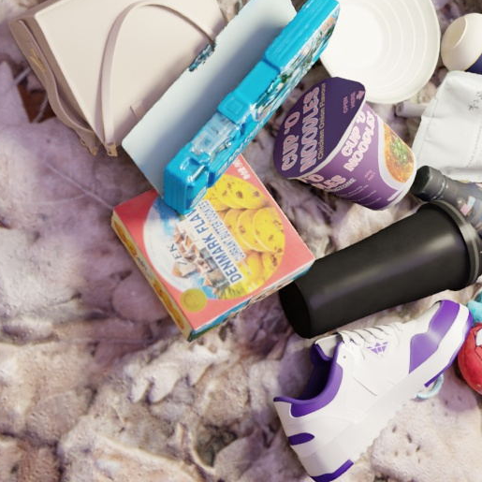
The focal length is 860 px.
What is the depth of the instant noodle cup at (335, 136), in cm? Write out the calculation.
Edges: (281, 124), (415, 174)
Actual size ≈ 15.4 cm
Size in the image = √((415 - 281)² + (174 - 124)²) = 143 px
Distance = focal length · actual size / size in the image = 860 · 15.4 / 143 = 92.6 cm
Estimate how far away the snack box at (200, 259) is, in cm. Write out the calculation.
Edges: (148, 190), (231, 316)
Actual size ≈ 14.6 cm
Size in the image = √((231 - 148)² + (316 - 190)²) = 151 px
Distance = focal length · actual size / size in the image = 860 · 14.6 / 151 = 83.2 cm
